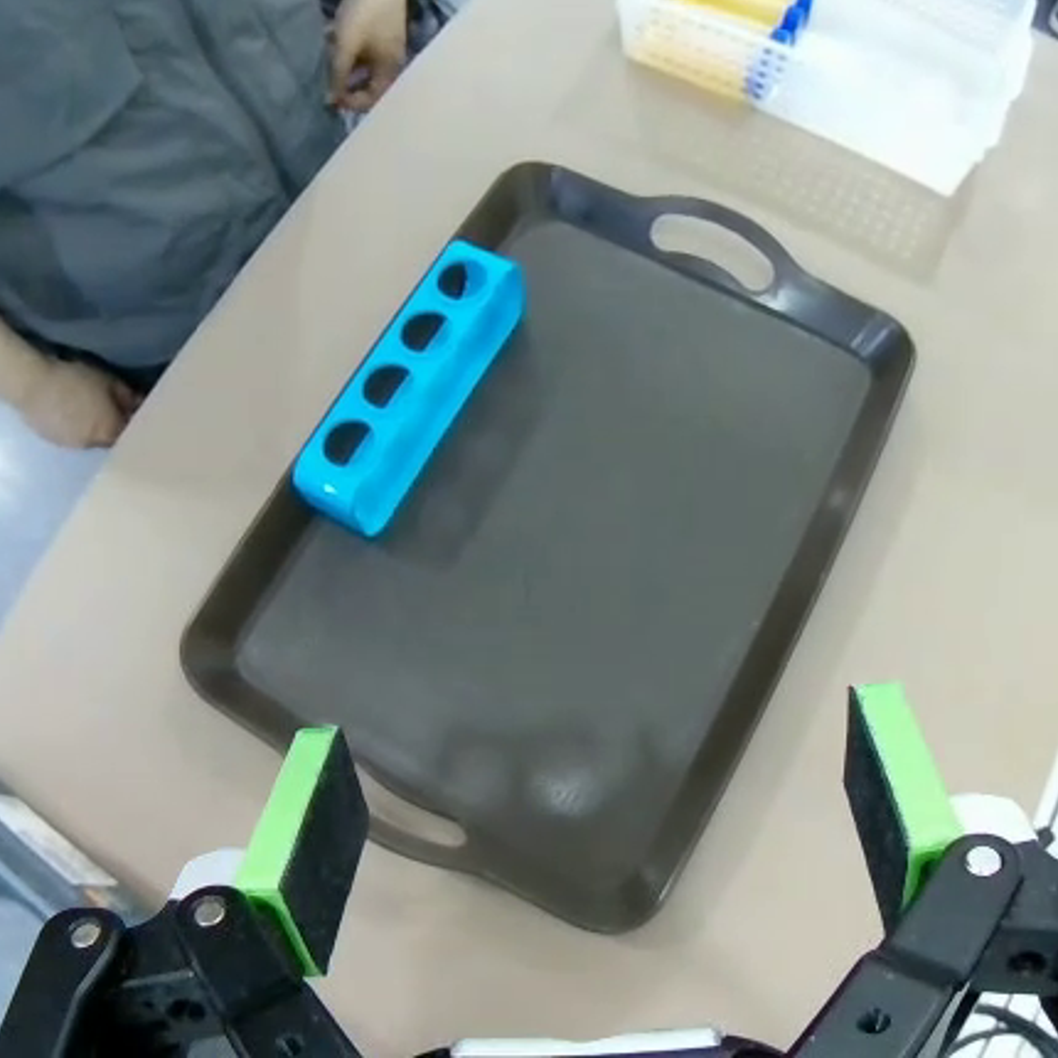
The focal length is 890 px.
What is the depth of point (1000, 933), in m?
0.078
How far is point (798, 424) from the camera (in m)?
0.514
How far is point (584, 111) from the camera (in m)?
0.613
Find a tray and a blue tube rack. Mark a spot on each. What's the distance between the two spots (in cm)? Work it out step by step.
Tray: at (547, 663), depth ~ 47.1 cm
Blue tube rack: at (394, 412), depth ~ 46.3 cm
Offset in the image plane ~ 15.5 cm
Depth offset = 47.1 - 46.3 = 0.8 cm
Straight-line distance = sqrt(offset in the image plane**2 + depth offset**2) = sqrt(15.5**2 + 0.8**2) = 15.5 cm
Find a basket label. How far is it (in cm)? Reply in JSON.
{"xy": [60, 855], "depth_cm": 40.5}
